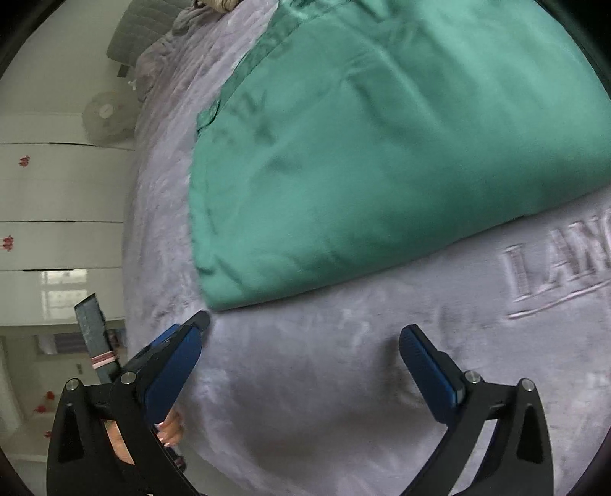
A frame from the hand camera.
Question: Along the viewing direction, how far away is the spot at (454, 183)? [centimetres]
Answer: 7.3

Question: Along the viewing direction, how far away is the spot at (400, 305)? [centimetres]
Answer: 11.6

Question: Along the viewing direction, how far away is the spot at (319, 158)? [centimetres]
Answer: 12.2

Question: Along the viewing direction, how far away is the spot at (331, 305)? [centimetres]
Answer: 14.9

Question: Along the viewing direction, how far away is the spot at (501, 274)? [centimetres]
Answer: 8.0

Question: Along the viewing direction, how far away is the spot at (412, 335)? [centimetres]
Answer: 9.0

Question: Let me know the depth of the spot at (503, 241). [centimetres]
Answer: 8.3

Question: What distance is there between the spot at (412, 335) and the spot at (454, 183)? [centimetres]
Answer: 6.5

